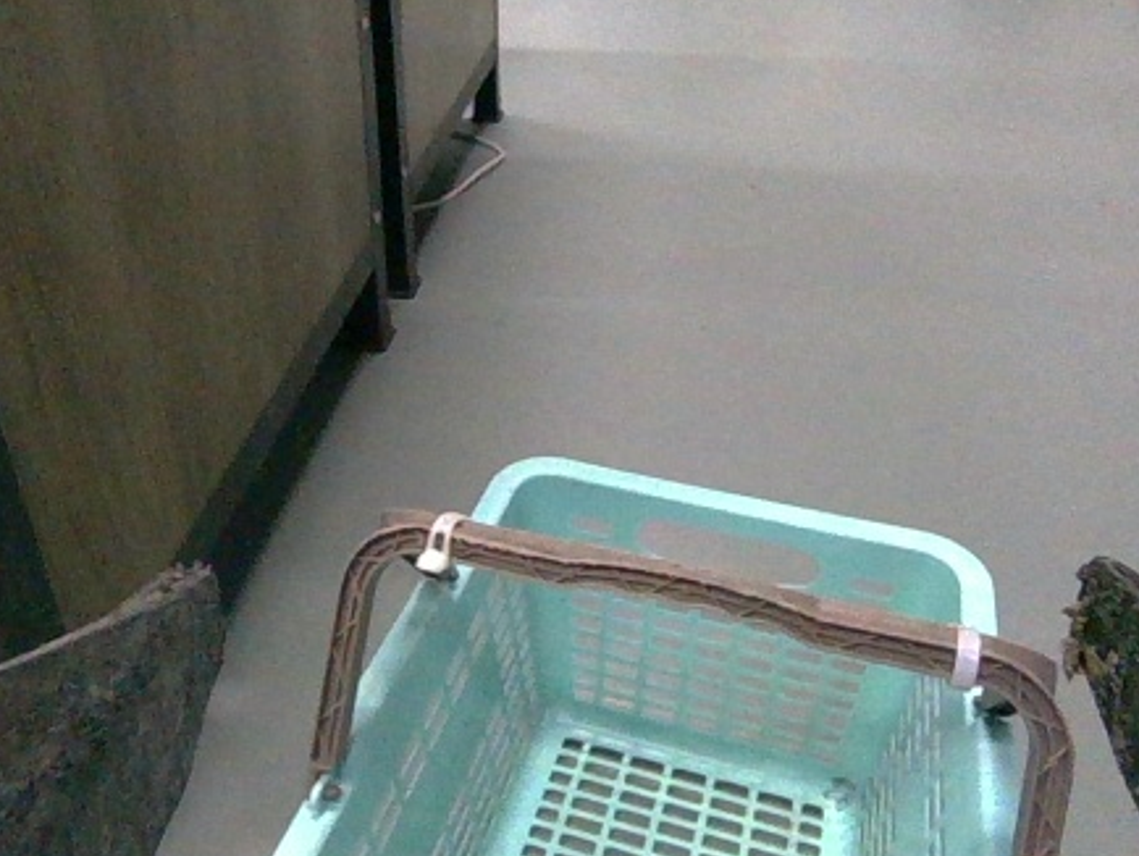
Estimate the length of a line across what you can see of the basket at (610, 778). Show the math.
Actual size ≈ 28.1 cm
Opposite edges: (318, 724), (1061, 724)
Apparent size = 1061 − 318 = 743 px
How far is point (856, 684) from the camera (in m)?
0.626
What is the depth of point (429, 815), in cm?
52.8
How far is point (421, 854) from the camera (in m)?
0.525
